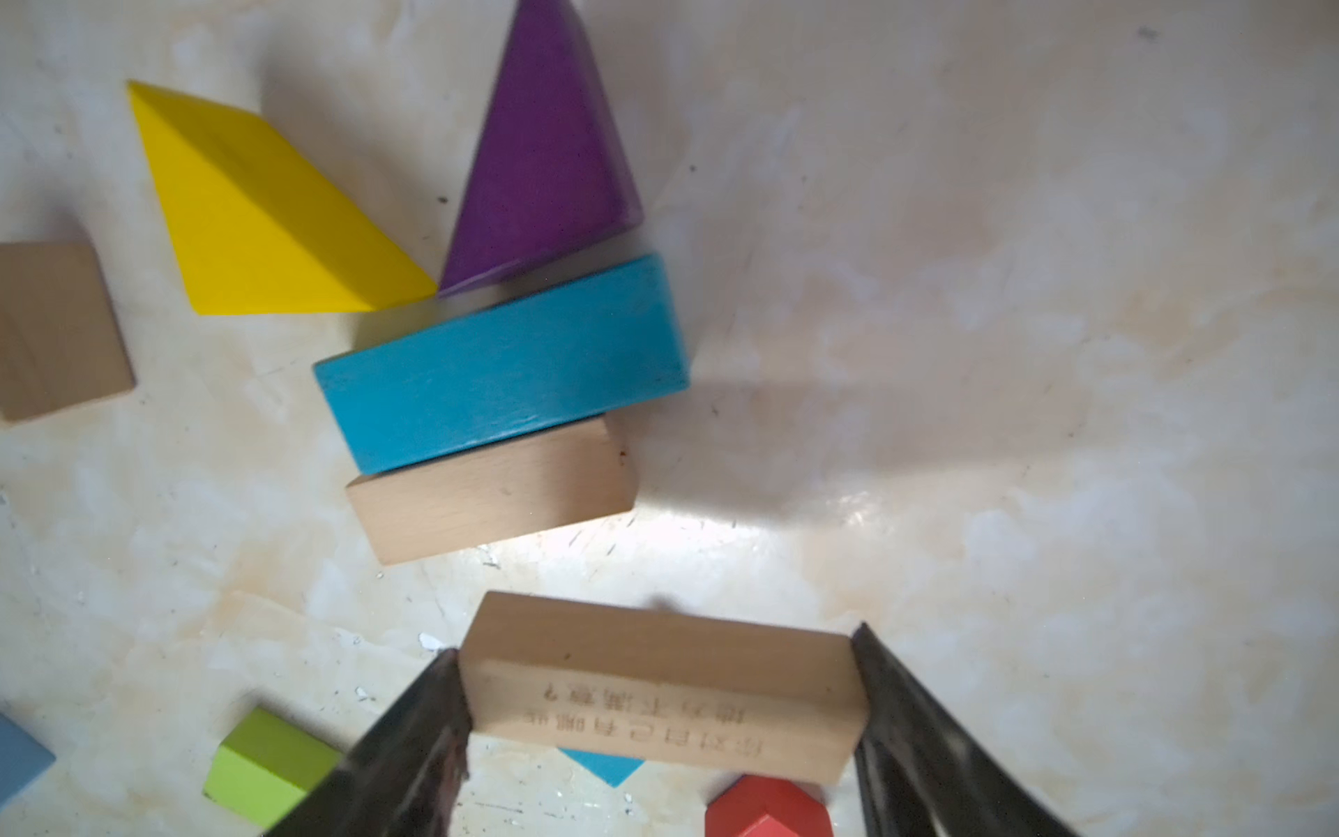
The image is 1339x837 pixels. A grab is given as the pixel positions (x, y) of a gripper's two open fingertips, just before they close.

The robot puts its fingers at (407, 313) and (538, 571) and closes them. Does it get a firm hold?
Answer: No

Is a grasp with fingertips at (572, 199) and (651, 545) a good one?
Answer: Yes

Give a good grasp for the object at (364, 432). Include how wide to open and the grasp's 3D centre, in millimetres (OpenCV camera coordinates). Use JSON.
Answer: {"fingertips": [[523, 245], [634, 531]], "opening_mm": 77, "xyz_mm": [-19, -1, 123]}

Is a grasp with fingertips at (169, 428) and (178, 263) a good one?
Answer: No

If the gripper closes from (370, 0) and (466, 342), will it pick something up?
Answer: No

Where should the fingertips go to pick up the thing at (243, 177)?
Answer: [[292, 332], [314, 131]]

